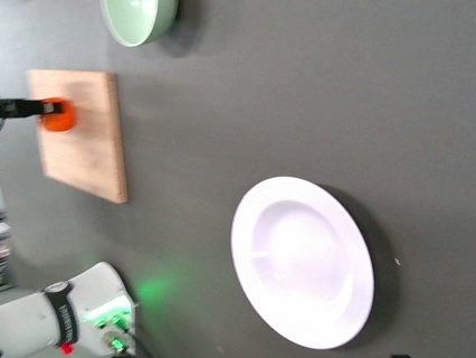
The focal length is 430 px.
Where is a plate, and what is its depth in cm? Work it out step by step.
Location: (298, 250)
Opposite edges: (259, 183), (346, 342)
Apparent size = sqrt((346 - 259)**2 + (342 - 183)**2) = 181 px
True size ~ 21.5 cm
Distance from the camera = focal length * true size / apparent size = 430 * 21.5 / 181 = 51.1 cm
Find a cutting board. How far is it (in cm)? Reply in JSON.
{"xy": [83, 157], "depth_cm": 86.6}
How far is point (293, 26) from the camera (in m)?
0.49
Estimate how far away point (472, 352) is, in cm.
44.2
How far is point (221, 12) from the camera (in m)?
0.55
